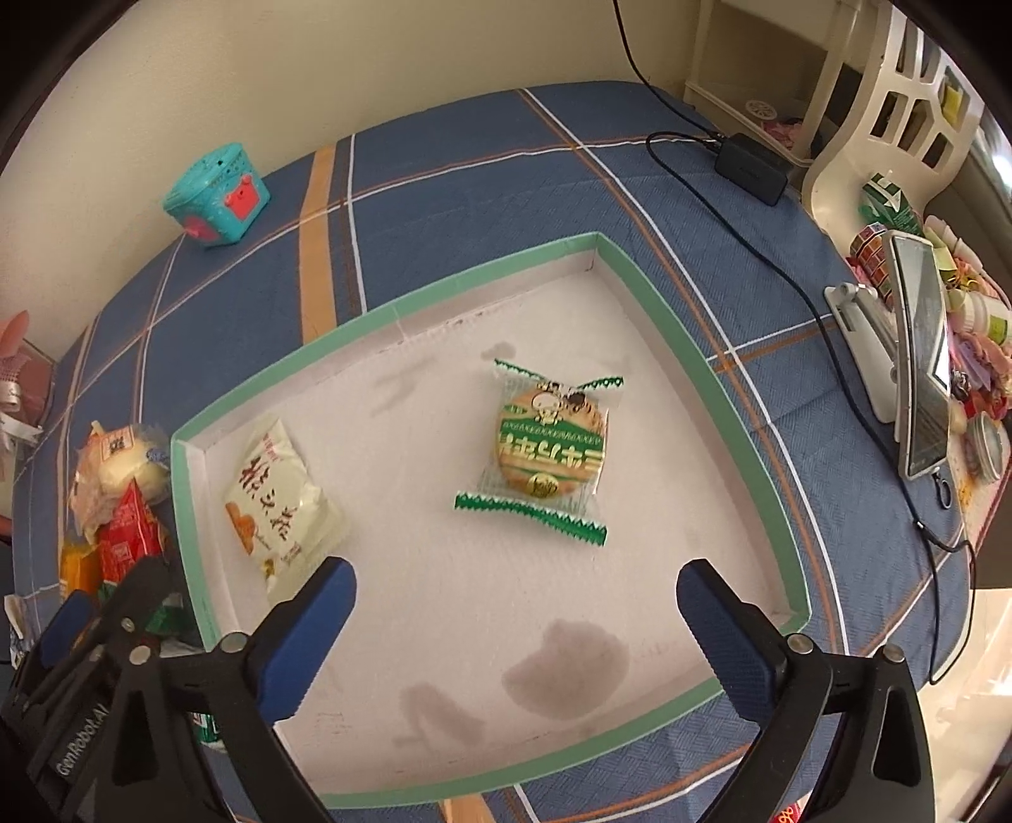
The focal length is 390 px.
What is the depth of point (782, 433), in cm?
18.1
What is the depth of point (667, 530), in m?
0.172
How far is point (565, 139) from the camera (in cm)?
26.2
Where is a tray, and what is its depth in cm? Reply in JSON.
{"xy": [500, 649], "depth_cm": 16.2}
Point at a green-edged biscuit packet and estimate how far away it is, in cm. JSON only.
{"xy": [543, 473], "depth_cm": 15.8}
